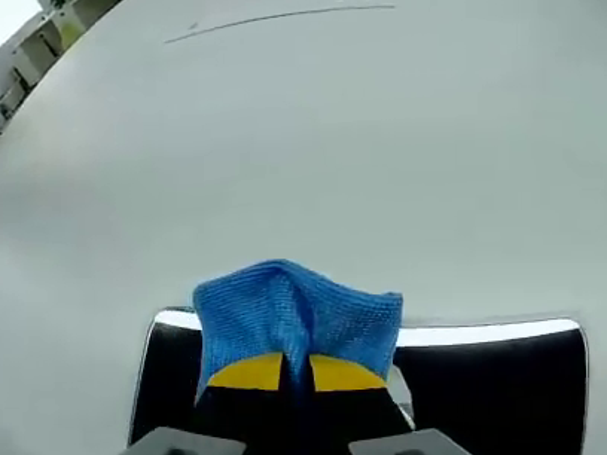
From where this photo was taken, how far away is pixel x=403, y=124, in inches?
7.7 inches
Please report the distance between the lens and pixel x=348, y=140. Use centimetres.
19.6 centimetres
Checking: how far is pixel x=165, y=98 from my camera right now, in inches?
10.5 inches
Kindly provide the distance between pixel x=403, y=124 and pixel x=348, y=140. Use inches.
1.6 inches
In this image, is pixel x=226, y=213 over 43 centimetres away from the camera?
no
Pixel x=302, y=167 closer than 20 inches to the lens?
yes
